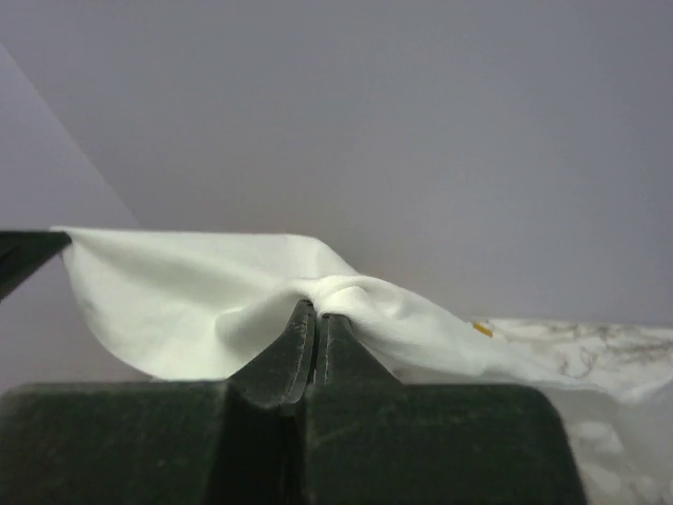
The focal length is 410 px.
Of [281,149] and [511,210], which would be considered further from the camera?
[281,149]

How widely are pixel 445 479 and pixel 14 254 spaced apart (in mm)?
429

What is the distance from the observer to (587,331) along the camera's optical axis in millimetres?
751

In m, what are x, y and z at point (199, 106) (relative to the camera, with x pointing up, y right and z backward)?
(0.263, -0.249, -0.730)

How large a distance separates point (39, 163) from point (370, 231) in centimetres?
67.5

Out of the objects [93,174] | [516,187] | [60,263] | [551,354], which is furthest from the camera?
[93,174]

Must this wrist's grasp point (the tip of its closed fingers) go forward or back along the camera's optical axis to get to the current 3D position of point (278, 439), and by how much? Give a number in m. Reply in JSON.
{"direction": "back", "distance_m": 0.099}

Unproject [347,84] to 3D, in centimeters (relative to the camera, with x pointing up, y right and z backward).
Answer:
(25.5, 1.2, -61.8)

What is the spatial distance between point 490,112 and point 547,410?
2.020 feet

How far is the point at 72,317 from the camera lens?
86.5 cm

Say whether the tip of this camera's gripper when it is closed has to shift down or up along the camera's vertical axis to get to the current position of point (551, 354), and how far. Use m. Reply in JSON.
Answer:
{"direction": "down", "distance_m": 0.159}

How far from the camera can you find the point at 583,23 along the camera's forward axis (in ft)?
1.56

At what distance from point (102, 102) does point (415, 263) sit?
0.69 metres

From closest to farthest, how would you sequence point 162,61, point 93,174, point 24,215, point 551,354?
point 162,61, point 551,354, point 24,215, point 93,174

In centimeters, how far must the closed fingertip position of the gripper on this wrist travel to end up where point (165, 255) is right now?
26.3

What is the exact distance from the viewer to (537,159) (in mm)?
599

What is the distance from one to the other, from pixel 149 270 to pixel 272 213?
49.0 cm

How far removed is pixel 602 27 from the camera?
0.47 meters

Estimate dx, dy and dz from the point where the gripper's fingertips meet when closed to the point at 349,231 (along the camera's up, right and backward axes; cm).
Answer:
(6.5, 2.6, -66.8)

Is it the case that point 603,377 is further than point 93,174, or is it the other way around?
point 93,174

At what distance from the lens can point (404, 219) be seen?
75.4cm

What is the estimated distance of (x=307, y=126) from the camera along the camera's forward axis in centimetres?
68.8

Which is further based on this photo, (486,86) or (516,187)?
(516,187)

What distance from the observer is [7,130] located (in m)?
0.77

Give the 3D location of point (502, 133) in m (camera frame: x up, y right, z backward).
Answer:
(0.175, 0.235, -0.591)

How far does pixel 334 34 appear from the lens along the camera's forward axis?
575mm

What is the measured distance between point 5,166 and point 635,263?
112.3 centimetres
